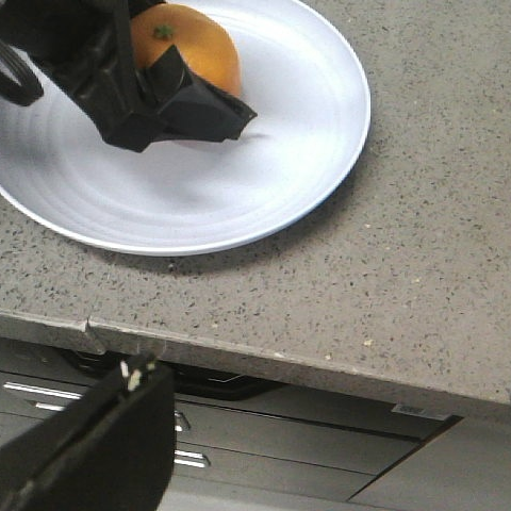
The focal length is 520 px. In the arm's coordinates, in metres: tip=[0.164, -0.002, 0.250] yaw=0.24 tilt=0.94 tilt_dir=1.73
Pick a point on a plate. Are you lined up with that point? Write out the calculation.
Plate: pixel (180, 197)
Going straight down, the gripper lands at: (312, 490)
Gap right in the image ≈ -0.079 m
Gap up in the image ≈ 0.154 m
Image right, in the arm's axes = (cos(yaw), sin(yaw)) = (cos(0.24), sin(0.24)) = (0.971, 0.238)
Image up, in the arm's axes = (-sin(yaw), cos(yaw)) = (-0.238, 0.971)
Move = gap right * image right + gap up * image up = -0.079 * (0.971, 0.238) + 0.154 * (-0.238, 0.971) = (-0.113, 0.131) m
New position = tip + move = (0.164, -0.002) + (-0.113, 0.131) = (0.051, 0.129) m
Length of the move = sqrt((-0.113)^2 + 0.131^2) = 0.173 m
Lined up (within 0.02 m)? 0.173 >= 0.02, so no
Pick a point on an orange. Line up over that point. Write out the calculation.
Orange: pixel (164, 26)
Going straight down, the gripper lands at: (312, 490)
Gap right in the image ≈ -0.085 m
Gap up in the image ≈ 0.217 m
Image right, in the arm's axes = (cos(yaw), sin(yaw)) = (cos(0.24), sin(0.24)) = (0.971, 0.238)
Image up, in the arm's axes = (-sin(yaw), cos(yaw)) = (-0.238, 0.971)
Move = gap right * image right + gap up * image up = -0.085 * (0.971, 0.238) + 0.217 * (-0.238, 0.971) = (-0.134, 0.190) m
New position = tip + move = (0.164, -0.002) + (-0.134, 0.190) = (0.030, 0.188) m
Length of the move = sqrt((-0.134)^2 + 0.190^2) = 0.232 m
Already lined up (within 0.02 m)? 0.232 >= 0.02, so no
